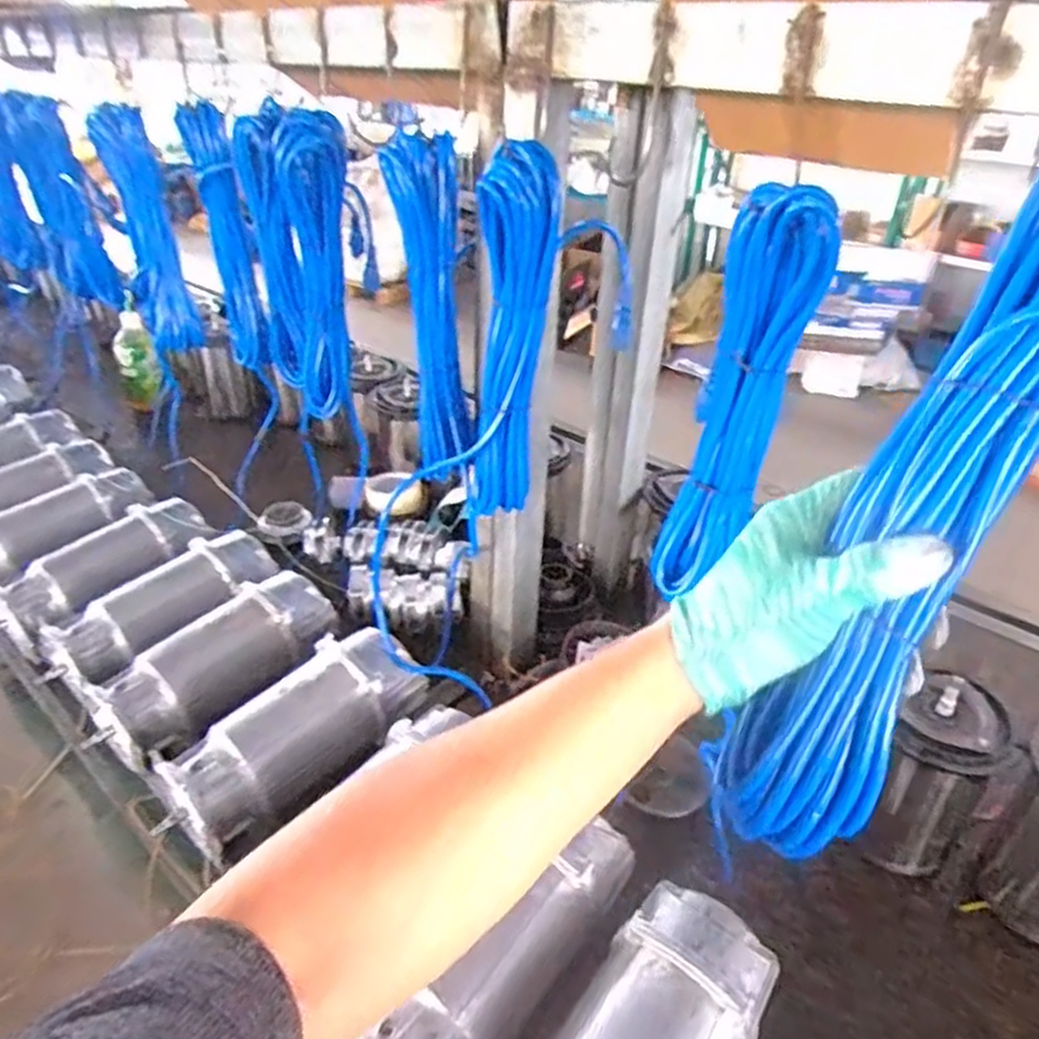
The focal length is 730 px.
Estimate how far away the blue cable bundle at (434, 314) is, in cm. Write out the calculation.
Opposite edges: (414, 134), (458, 454)
True size ≈ 34.5 cm
Size in pixels = √((458 - 414)² + (454 - 134)²) = 323 px
Distance = focal length × true size / size in pixels = 730 × 34.5 / 323 = 78.0 cm
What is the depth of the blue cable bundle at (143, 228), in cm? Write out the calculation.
Opposite edges: (109, 103), (183, 351)
True size ≈ 41.1 cm
Size in pixels = √((183 - 109)² + (351 - 103)²) = 259 px
Distance = focal length × true size / size in pixels = 730 × 41.1 / 259 = 115.8 cm
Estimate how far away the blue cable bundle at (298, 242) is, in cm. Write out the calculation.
Opposite edges: (304, 109), (308, 414)
True size ≈ 39.9 cm
Size in pixels = √((308 - 304)² + (414 - 109)²) = 305 px
Distance = focal length × true size / size in pixels = 730 × 39.9 / 305 = 95.5 cm
